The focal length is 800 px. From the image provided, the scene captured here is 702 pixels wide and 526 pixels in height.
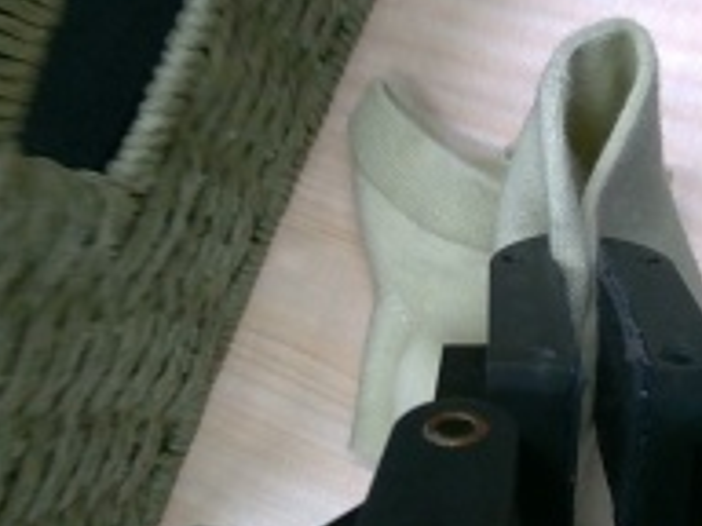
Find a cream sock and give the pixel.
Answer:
[590, 147]

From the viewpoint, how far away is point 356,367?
20.6 cm

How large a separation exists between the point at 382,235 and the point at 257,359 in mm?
48

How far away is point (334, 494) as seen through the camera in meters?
0.205

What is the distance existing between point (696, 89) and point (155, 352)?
0.465ft

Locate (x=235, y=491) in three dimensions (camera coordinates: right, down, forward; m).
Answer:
(-0.028, 0.059, 0.214)

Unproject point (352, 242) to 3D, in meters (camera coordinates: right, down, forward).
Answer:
(0.001, -0.005, 0.210)

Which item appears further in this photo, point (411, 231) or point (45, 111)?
point (45, 111)

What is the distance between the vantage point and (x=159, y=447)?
0.205 m

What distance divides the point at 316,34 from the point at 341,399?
9.0cm

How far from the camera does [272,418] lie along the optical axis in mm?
212

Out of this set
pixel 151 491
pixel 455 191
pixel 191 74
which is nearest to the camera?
pixel 191 74

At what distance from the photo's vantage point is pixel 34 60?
0.122 meters

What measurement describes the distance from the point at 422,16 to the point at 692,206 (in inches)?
3.39

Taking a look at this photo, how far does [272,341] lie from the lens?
0.703 ft

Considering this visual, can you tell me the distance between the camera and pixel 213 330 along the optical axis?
0.206 metres

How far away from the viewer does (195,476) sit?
21.7cm

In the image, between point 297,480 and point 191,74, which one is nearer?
point 191,74
